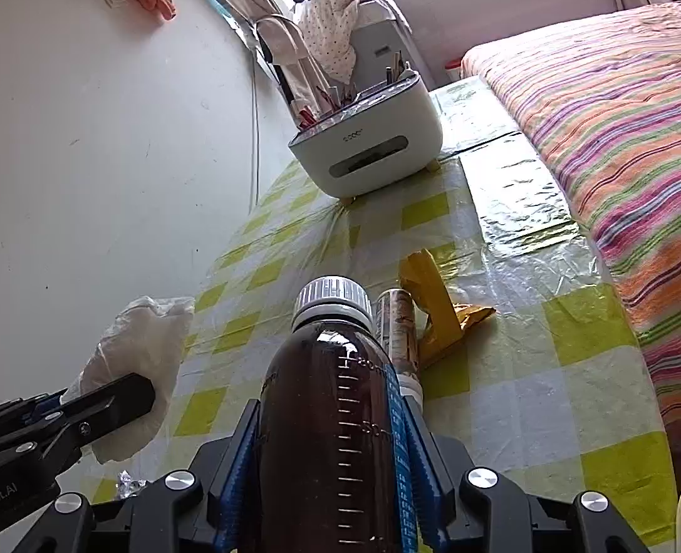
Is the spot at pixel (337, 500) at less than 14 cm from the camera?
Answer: yes
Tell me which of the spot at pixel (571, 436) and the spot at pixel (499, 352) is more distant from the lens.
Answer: The spot at pixel (499, 352) is farther.
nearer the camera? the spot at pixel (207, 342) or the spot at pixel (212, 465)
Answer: It's the spot at pixel (212, 465).
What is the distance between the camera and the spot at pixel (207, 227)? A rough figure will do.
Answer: Around 100 cm.
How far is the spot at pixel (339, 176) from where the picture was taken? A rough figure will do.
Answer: About 51 cm.
